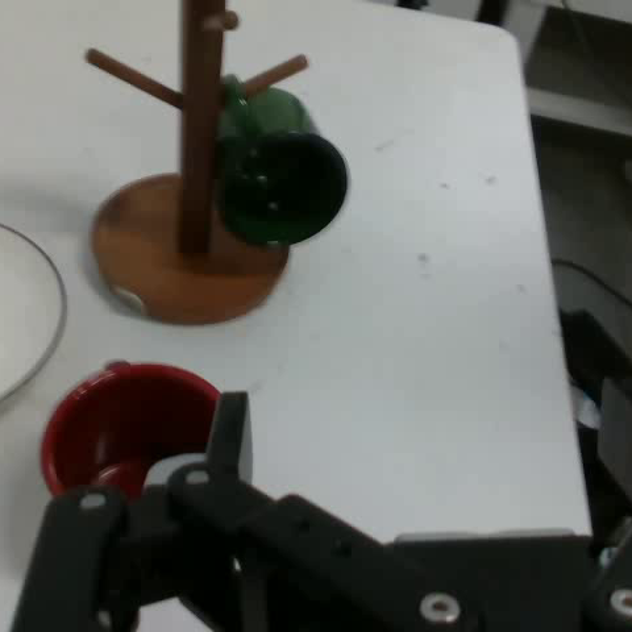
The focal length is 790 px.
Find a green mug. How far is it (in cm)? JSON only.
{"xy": [281, 171], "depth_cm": 52.8}
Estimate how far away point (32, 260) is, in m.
0.57
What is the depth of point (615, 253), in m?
1.56
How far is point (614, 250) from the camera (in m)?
1.57
